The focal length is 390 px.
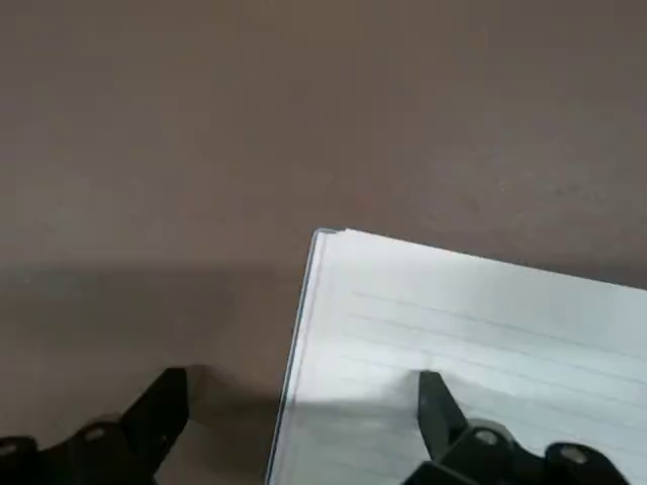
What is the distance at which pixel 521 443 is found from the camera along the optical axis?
141 mm

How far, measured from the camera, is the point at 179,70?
152 millimetres

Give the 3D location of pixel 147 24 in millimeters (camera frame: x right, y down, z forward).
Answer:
(-70, -88, 152)

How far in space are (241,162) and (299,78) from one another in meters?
0.039

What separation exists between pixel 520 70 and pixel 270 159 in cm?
10.0

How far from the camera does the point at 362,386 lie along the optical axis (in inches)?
5.70

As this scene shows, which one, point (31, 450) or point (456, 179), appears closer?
point (31, 450)

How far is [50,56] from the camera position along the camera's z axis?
6.04 inches

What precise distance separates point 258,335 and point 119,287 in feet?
0.189

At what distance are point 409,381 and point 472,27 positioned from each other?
0.135 metres

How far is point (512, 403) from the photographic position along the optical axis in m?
0.141

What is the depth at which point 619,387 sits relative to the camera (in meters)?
0.139

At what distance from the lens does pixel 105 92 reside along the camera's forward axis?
15.3 cm

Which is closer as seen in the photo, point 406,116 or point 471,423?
point 471,423

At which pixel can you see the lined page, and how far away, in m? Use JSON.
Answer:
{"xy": [476, 323], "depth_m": 0.141}

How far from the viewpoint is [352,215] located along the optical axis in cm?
14.9

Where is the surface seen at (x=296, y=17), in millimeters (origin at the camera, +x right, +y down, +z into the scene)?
(-11, -89, 150)
